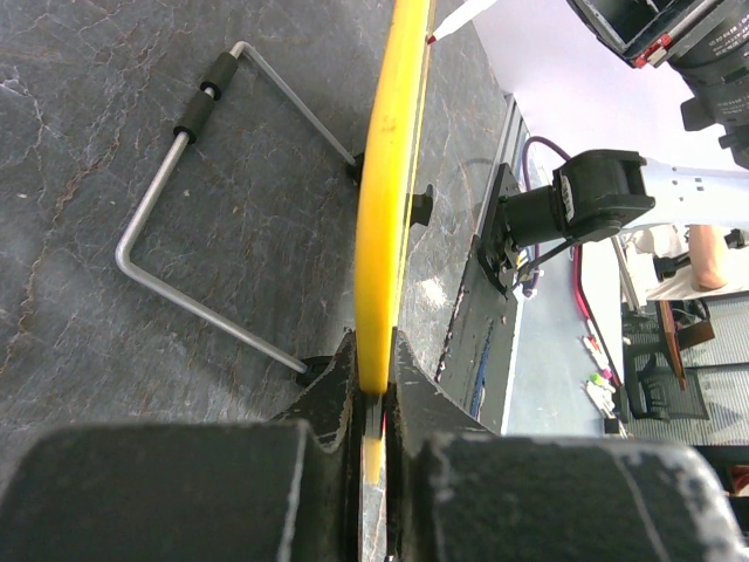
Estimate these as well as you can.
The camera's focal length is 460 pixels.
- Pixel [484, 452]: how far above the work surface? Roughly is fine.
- ~161 millimetres.
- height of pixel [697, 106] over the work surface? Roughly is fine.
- ~204 millimetres.
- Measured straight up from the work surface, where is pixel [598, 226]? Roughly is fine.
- ~108 millimetres.
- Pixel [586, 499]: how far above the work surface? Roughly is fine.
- ~167 millimetres.
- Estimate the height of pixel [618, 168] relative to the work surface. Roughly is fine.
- ~138 millimetres.
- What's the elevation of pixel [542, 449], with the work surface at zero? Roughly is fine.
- ~164 millimetres.
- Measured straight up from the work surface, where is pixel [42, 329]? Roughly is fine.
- ~0 millimetres.
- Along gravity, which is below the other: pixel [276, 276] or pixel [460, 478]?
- Pixel [276, 276].
